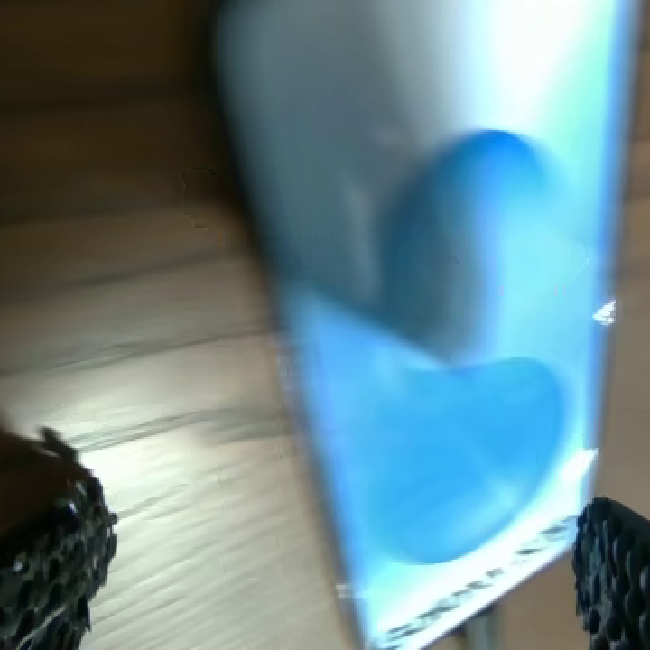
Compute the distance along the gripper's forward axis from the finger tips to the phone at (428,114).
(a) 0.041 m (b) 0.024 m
b
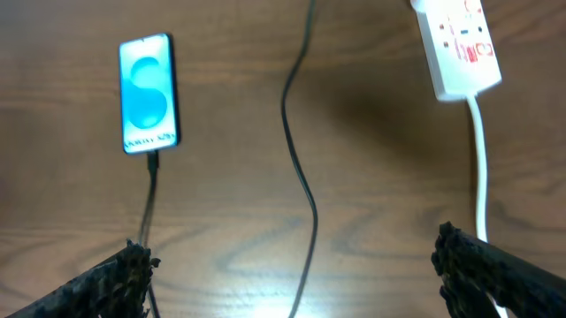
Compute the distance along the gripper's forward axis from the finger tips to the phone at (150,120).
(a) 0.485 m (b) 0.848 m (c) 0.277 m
c
